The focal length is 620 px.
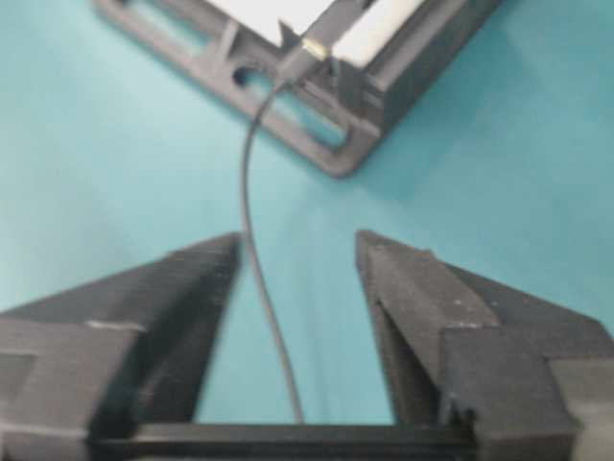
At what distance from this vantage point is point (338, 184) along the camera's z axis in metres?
0.309

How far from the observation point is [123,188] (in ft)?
1.058

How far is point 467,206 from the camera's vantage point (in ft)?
0.975

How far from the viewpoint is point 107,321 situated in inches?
3.38

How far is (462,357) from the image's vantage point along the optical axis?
8.1 centimetres

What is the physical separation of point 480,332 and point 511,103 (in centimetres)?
25.6

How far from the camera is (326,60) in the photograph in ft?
0.907

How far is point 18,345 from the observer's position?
0.080m

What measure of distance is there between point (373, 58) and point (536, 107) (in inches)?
3.82

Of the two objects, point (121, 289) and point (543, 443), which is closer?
point (543, 443)

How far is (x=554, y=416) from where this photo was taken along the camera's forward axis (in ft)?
0.229

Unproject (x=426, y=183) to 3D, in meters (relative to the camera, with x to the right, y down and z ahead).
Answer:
(0.060, -0.026, 0.304)

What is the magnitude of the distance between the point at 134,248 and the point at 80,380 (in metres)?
0.241

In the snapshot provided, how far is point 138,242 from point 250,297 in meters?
0.065

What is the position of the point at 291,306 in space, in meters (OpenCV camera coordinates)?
(-0.006, 0.032, 0.287)

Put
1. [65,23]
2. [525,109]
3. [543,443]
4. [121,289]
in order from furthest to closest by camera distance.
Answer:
[65,23] > [525,109] > [121,289] > [543,443]

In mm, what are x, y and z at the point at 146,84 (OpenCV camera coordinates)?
(-88, -86, 348)

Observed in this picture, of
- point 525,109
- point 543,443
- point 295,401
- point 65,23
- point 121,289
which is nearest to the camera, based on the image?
point 543,443

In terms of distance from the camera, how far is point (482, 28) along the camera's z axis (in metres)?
0.331

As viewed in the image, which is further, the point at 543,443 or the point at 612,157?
the point at 612,157

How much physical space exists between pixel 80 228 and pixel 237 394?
12.0 cm

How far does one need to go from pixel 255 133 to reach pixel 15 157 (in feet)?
0.434

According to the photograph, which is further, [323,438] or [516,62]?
[516,62]
